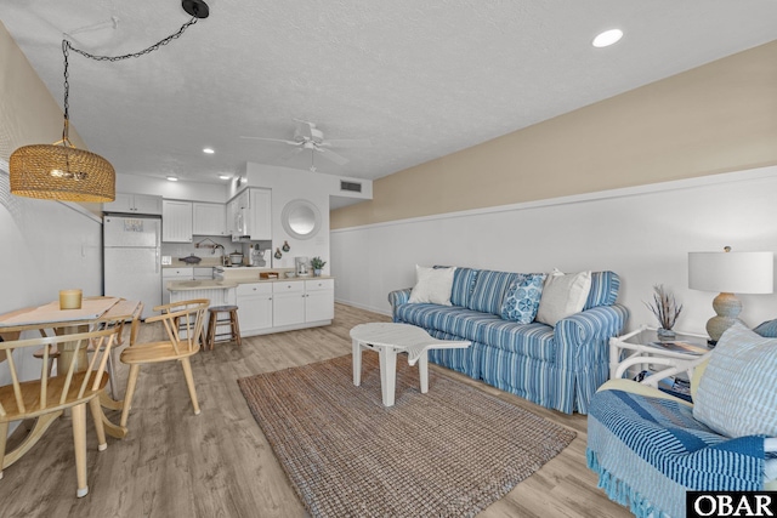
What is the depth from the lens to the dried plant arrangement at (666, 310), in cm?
244.3
